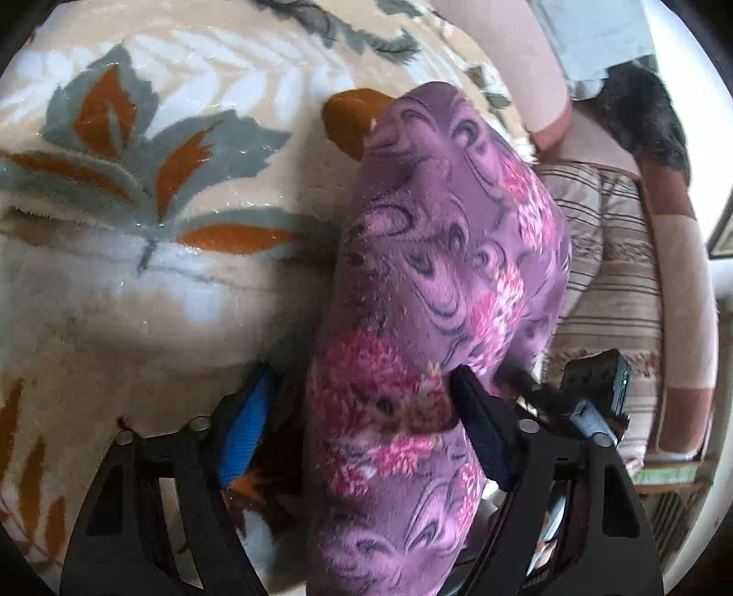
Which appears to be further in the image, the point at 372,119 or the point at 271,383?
the point at 372,119

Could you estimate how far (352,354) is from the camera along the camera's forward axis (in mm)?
89

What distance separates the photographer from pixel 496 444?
0.070 metres

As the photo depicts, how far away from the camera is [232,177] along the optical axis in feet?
0.346

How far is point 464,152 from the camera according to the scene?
10.2cm

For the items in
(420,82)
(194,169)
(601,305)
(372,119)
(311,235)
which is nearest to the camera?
(194,169)

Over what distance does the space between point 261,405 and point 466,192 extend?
0.370ft

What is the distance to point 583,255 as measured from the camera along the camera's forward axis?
0.475 metres

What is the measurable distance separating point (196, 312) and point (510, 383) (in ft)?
0.653

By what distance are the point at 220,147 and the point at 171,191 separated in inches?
1.24

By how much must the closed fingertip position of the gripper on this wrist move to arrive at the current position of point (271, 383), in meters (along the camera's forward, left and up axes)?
(-0.027, 0.036, 0.002)

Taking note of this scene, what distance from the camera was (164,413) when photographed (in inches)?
3.17

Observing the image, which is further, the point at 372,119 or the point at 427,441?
the point at 372,119

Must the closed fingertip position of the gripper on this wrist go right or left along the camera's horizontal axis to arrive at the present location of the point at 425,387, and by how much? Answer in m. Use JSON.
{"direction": "right", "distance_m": 0.021}

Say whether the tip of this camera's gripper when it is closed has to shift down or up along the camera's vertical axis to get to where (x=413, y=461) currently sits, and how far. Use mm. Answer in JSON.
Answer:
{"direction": "down", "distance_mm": 23}

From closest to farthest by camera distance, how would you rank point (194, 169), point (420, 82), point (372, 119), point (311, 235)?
point (194, 169), point (311, 235), point (372, 119), point (420, 82)

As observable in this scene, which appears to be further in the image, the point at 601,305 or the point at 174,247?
the point at 601,305

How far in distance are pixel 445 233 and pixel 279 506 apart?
0.143 meters

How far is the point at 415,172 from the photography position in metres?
0.097

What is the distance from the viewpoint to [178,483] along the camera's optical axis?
47 mm

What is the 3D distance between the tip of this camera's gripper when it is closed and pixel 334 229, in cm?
7.3

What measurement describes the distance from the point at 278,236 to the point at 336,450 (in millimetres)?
91

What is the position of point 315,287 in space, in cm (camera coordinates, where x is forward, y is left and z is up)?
(13.2, 2.2, 0.6)

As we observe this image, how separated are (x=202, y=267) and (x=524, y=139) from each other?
64.8 cm

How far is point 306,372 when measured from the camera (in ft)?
0.412

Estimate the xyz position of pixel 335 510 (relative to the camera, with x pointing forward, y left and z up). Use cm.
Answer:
(8.0, 1.0, -7.5)

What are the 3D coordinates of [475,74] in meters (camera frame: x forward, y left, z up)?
(0.341, -0.194, 0.391)
